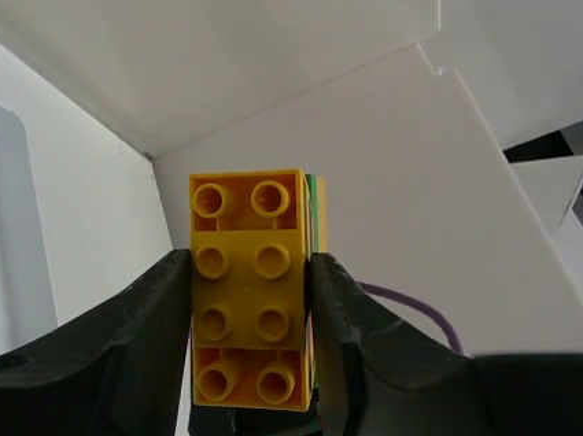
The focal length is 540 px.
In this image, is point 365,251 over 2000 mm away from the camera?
No

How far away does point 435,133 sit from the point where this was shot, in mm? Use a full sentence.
The z-distance from the camera to point 435,133 is 862 mm.

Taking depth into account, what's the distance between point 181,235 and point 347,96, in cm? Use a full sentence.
Point 181,235 and point 347,96 are 36.7 cm apart.

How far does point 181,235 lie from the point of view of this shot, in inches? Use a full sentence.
From the lens, point 181,235 is about 35.7 in away.

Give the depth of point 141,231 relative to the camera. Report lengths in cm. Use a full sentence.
Point 141,231 lies at roughly 77.1 cm from the camera.

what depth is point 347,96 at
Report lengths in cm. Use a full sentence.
Along the camera's viewing axis, point 347,96 is 91.2 cm out.

